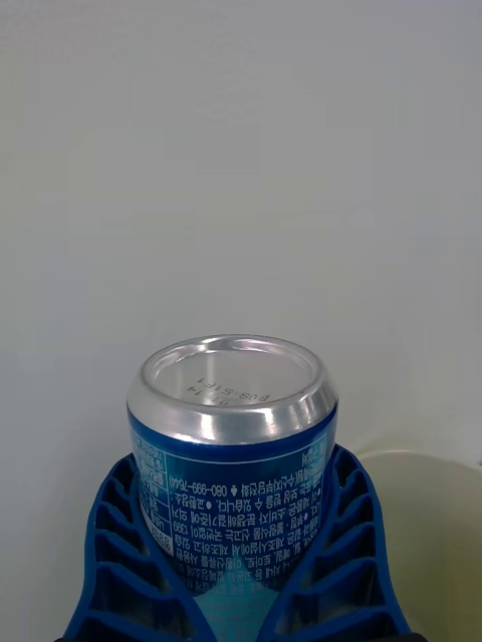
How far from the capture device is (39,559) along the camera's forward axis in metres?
0.22

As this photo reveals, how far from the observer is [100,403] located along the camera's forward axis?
0.21m

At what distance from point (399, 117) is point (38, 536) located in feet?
1.16

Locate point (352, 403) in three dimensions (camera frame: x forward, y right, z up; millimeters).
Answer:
(345, 99, -71)

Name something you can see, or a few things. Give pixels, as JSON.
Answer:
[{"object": "metal can", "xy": [231, 451]}]

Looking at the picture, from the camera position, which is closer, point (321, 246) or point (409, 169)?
point (321, 246)

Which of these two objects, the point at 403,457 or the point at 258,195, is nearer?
the point at 258,195

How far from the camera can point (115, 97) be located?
183 millimetres

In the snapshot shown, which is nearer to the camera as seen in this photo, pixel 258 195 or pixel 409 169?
pixel 258 195

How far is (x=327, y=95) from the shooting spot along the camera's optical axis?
24.3 cm

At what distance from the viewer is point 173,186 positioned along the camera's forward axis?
203 millimetres

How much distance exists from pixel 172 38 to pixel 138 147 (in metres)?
0.05

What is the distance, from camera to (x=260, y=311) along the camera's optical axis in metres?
0.26

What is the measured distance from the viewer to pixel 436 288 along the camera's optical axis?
1.187ft

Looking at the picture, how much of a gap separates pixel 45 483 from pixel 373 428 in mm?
282

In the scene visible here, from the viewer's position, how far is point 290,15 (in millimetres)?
214

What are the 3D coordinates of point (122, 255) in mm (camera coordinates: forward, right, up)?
(202, -60, 35)

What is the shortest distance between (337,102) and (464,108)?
134mm
